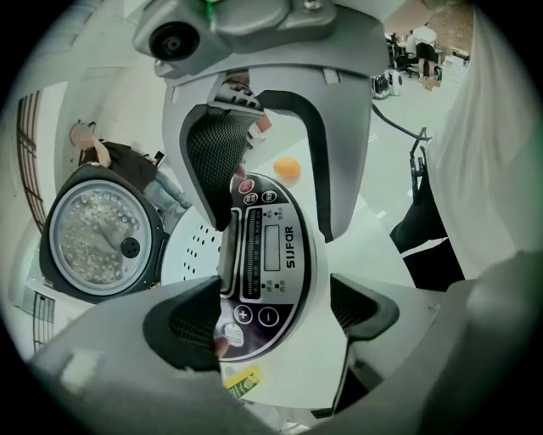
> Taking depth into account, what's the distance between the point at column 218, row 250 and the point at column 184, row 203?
That's roughly 1345 mm.
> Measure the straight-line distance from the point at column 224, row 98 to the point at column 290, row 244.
They're about 129 mm apart.
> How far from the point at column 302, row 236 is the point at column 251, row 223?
The distance is about 48 mm.
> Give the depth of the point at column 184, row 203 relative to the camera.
Roughly 1232 mm.
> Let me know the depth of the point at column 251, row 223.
I'd estimate 120 mm.
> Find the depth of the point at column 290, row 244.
About 104 mm from the camera.
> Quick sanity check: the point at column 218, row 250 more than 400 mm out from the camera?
no
